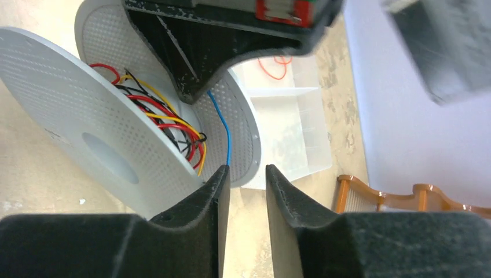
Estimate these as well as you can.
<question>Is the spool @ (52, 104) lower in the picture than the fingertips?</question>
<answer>no</answer>
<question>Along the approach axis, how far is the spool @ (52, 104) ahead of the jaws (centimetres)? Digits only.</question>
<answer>3.8</answer>
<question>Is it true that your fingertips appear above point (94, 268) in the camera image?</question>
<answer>yes</answer>
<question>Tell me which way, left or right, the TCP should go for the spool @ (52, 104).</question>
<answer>left</answer>
